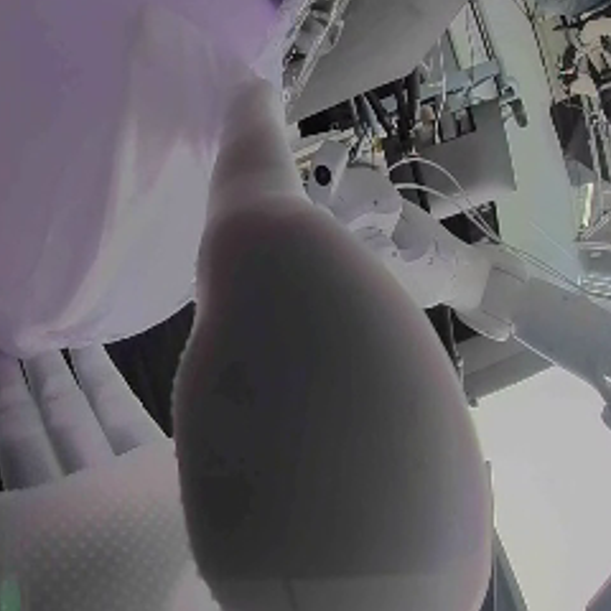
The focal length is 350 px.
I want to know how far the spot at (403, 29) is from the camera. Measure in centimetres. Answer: 41.1 cm
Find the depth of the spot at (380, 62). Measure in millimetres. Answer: 516 mm
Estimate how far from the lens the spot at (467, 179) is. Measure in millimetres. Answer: 1362 mm
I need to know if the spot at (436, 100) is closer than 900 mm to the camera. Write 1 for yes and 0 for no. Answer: 0
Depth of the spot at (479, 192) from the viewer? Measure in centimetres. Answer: 137.0 cm
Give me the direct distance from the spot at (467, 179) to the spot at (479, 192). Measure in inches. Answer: 2.8 in
